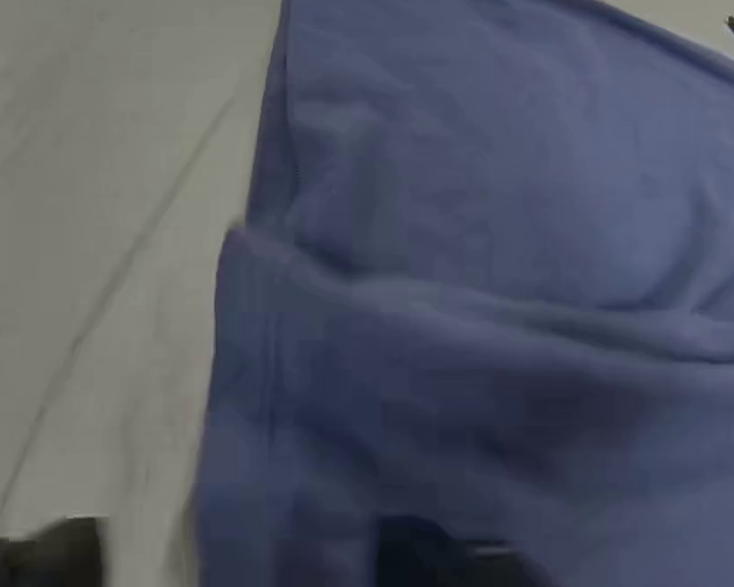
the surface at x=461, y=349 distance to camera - 0.183 metres
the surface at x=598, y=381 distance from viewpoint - 0.194 metres
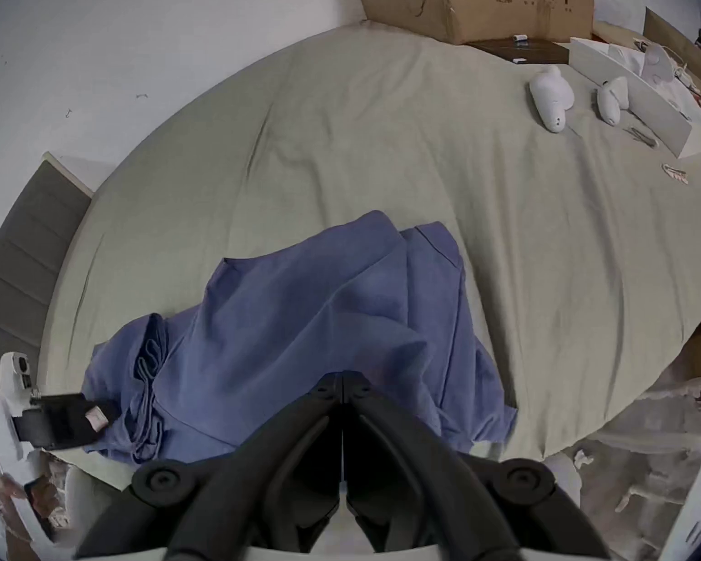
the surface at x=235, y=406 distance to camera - 0.168 metres
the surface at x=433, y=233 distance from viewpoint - 0.175 metres
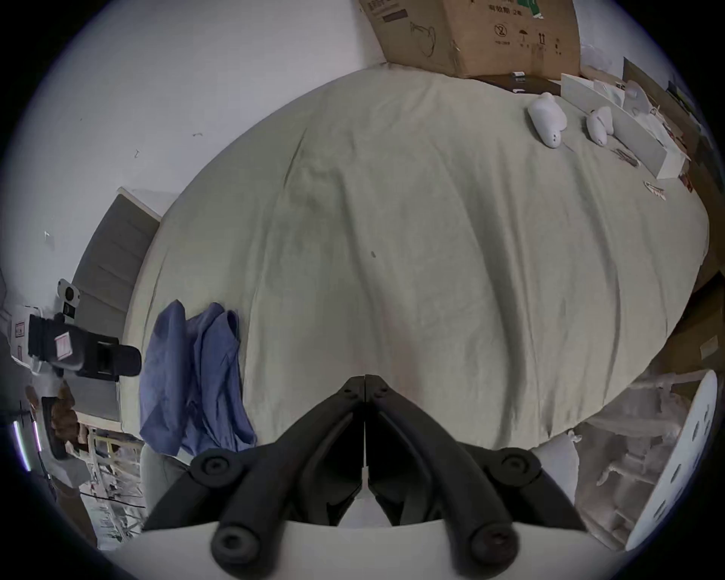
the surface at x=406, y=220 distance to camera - 0.179 metres
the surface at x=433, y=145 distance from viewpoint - 0.209 metres
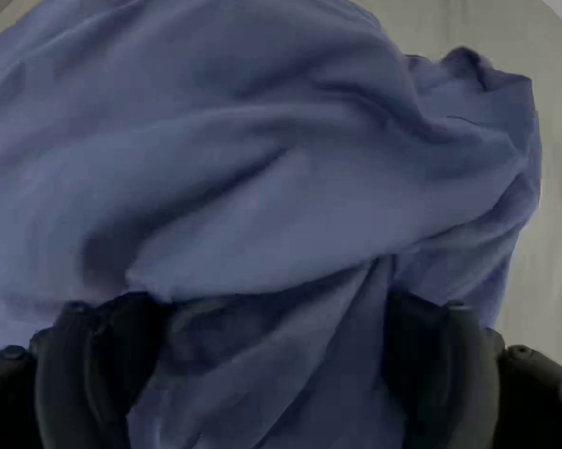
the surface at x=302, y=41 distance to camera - 0.093 metres
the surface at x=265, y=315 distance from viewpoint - 0.095 metres
